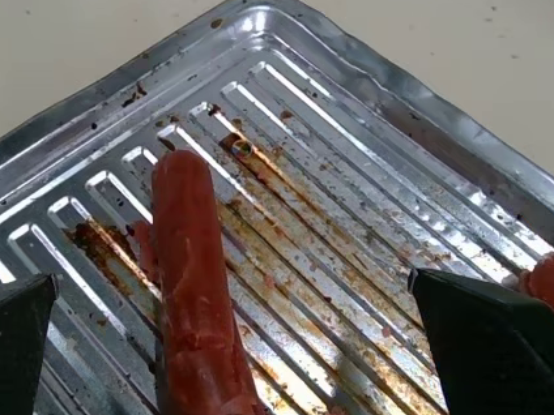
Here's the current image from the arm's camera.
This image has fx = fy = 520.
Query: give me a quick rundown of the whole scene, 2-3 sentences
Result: A shiny ridged metal tray with brown, greasy residue sits on a cream-colored surface with small dark specks. A long red-brown sausage lies on the tray left of center, and part of another reddish item shows at the right edge. Two dark gripper fingers come in from the left and right sides.
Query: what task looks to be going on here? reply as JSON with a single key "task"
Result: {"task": "handling a sausage on a ridged metal tray, probably picking it up or placing it"}
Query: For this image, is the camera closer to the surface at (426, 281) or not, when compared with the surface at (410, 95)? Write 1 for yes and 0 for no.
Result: 1
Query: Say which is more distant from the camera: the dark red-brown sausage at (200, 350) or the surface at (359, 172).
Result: surface at (359, 172)
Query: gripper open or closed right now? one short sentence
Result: The gripper is open, with its two dark fingers spread apart.
